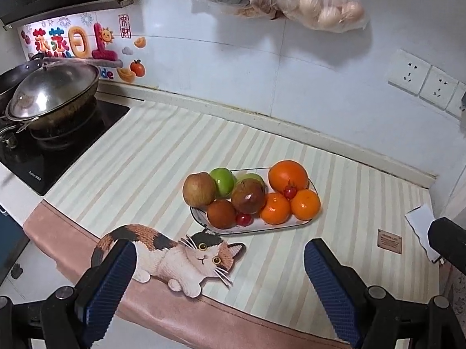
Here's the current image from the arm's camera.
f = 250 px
Does the width of the dark pomegranate fall short of 15 centimetres? -> yes
quick one: in the image, would the dark pomegranate go down or up to get to the wok? -> up
The wok stays where it is. Does the white oval plate at x=294, y=222 need to move up or down in the image to get there? -> up
I need the white oval plate at x=294, y=222 at the wok. Do I move it left or right in the picture? -> left
Which horizontal direction does the wok take toward the dark pomegranate in this image, right or left? -> right
